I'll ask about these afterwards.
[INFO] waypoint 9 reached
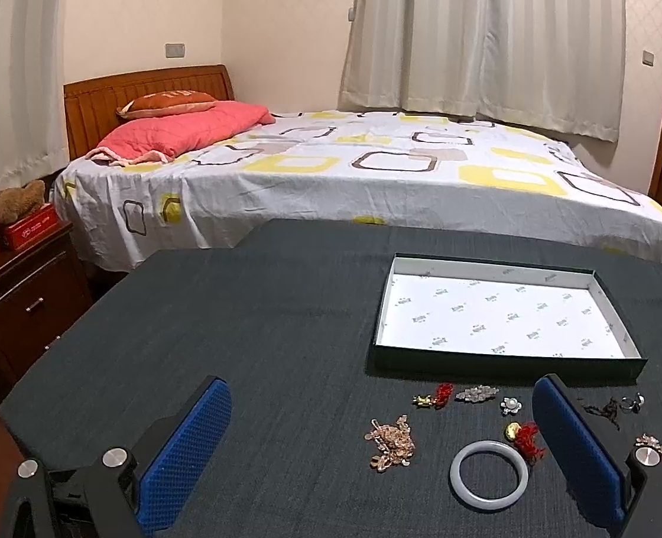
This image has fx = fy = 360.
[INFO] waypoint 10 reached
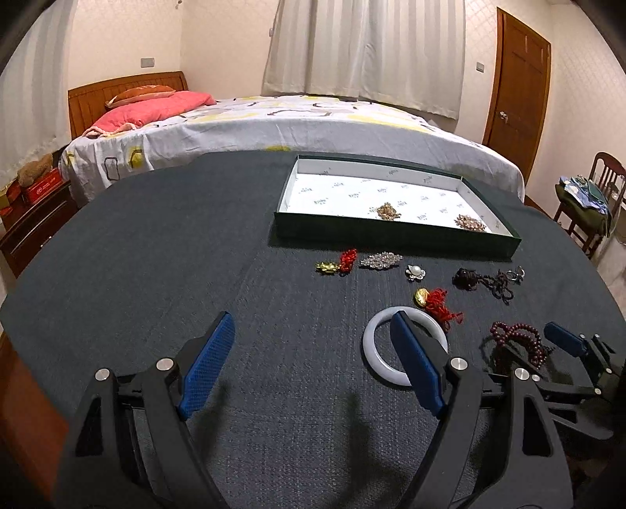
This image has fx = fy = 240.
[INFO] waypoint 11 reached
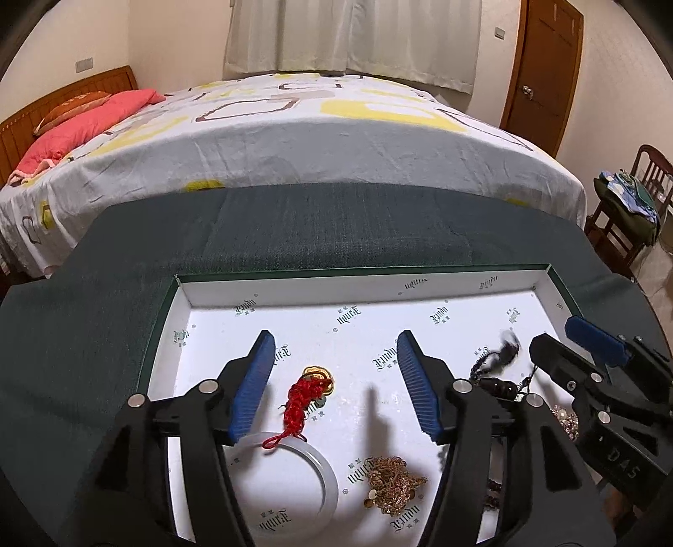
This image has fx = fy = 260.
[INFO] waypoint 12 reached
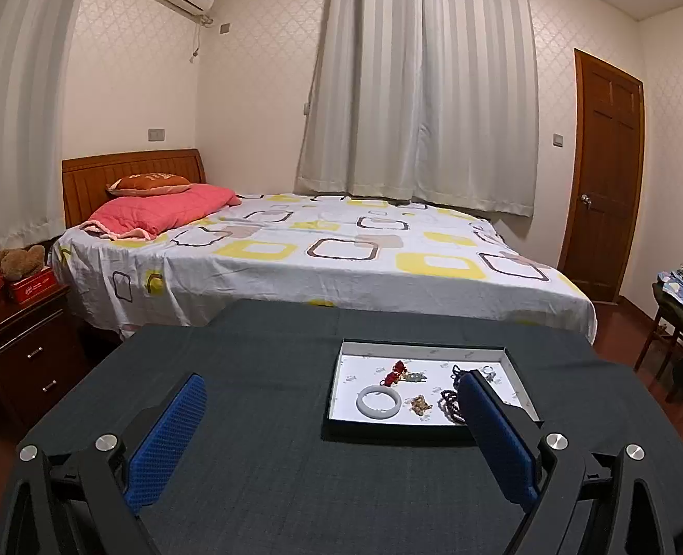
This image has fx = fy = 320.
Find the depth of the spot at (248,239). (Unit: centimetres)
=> 111.1
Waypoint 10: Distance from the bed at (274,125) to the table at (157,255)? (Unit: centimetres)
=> 53.4
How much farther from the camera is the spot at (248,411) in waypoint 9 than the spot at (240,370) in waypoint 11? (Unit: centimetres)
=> 25.5
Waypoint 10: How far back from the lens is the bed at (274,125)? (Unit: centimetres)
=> 61.7
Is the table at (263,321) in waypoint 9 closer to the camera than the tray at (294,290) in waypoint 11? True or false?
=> False.
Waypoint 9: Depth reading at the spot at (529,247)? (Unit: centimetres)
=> 65.1
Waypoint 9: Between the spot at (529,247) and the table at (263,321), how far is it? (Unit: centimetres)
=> 52.9
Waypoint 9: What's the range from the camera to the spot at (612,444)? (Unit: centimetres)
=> 5.8
